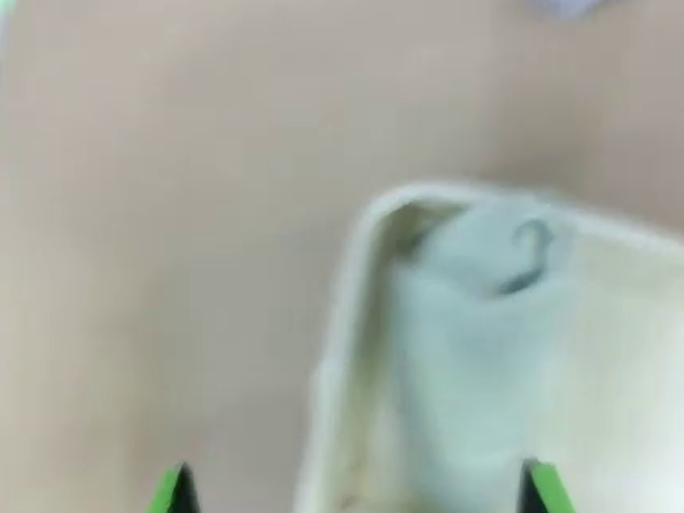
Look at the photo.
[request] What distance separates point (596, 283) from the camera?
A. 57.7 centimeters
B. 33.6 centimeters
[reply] B. 33.6 centimeters
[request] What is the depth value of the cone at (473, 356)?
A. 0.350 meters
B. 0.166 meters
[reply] A. 0.350 meters
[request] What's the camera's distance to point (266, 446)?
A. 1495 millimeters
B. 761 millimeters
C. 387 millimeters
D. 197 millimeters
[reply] C. 387 millimeters
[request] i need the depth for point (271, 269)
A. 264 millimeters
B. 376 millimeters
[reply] B. 376 millimeters
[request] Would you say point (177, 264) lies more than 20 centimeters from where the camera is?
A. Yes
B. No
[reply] A. Yes
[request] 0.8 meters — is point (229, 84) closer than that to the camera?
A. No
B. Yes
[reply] B. Yes
